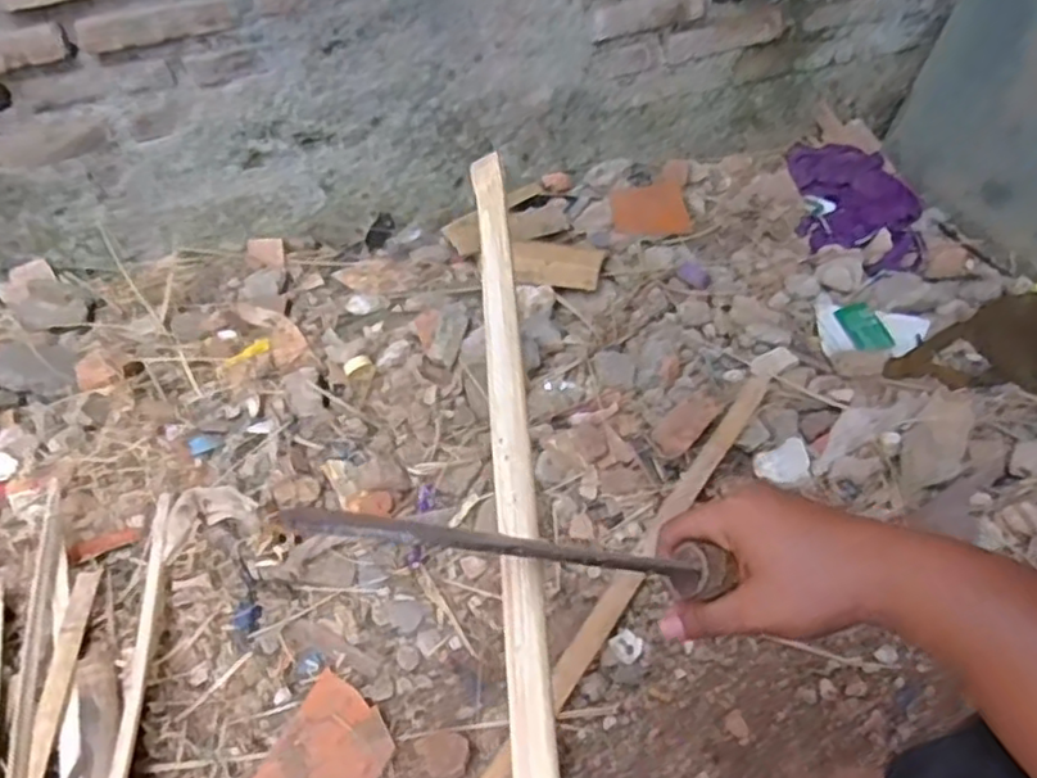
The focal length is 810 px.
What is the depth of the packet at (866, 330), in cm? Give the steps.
Edges: (815, 315), (926, 338)
Physical size ≈ 16.5 cm
Size in pixels = √((926 - 815)² + (338 - 315)²) = 113 px
Distance from the camera = focal length × physical size / size in pixels = 810 × 16.5 / 113 = 118.3 cm
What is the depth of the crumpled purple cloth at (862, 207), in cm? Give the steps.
Edges: (786, 154), (916, 264)
Physical size ≈ 29.1 cm
Size in pixels = √((916 - 786)² + (264 - 154)²) = 170 px
Distance from the camera = focal length × physical size / size in pixels = 810 × 29.1 / 170 = 138.7 cm
